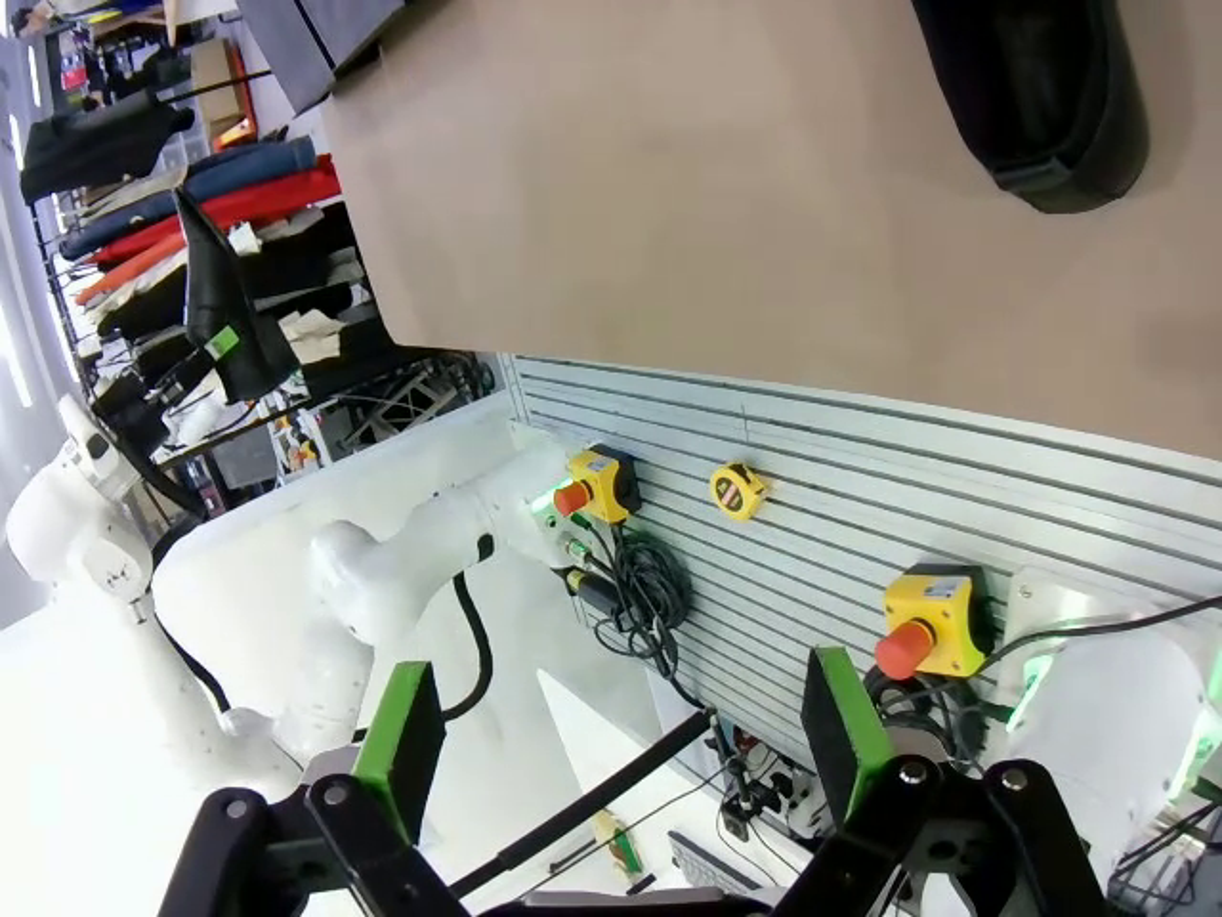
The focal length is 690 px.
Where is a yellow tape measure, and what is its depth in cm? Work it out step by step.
Pixel: (736, 488)
Opposite edges: (716, 470), (754, 508)
Size in pixels = √((754 - 716)² + (508 - 470)²) = 54 px
Actual size ≈ 5.7 cm
Distance from the camera = focal length · actual size / size in pixels = 690 · 5.7 / 54 = 72.8 cm
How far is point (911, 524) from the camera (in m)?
0.56
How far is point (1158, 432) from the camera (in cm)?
24.6
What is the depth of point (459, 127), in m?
0.61
